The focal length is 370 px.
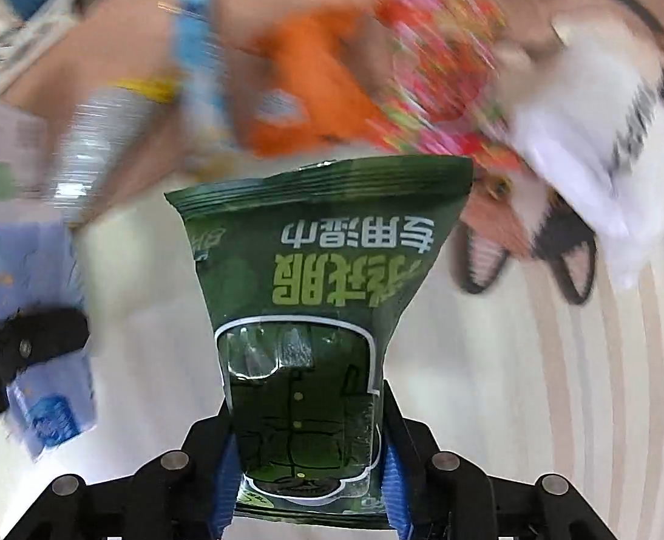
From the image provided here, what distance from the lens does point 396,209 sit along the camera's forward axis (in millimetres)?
75

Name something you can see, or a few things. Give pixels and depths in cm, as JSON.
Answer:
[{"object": "green wipes pouch", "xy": [312, 307], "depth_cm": 7.5}, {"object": "cat plush", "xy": [585, 136], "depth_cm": 13.1}, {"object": "red floral packet", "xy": [439, 64], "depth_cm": 14.6}]

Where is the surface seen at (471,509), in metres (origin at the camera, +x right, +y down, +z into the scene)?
(0.026, 0.043, 0.055)

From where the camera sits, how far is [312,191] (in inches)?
3.03

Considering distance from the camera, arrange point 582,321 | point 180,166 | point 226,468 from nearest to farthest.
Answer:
point 226,468
point 582,321
point 180,166

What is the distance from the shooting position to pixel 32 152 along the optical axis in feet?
0.607

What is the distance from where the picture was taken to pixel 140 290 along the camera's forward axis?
17.2cm

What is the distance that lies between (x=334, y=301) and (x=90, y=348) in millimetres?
177

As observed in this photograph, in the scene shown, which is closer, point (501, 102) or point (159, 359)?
point (501, 102)

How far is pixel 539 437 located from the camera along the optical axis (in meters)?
0.138

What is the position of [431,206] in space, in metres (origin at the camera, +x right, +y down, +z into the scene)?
(0.020, -0.013, 0.075)

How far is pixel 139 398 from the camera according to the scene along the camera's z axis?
17.2 centimetres

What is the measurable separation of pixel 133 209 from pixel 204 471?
0.149m

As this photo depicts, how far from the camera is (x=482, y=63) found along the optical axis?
0.471ft

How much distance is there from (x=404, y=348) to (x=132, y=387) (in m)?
0.141

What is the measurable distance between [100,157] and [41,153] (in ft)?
0.221

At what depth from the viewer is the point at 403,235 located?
7.4cm

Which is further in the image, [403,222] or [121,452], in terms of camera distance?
[121,452]
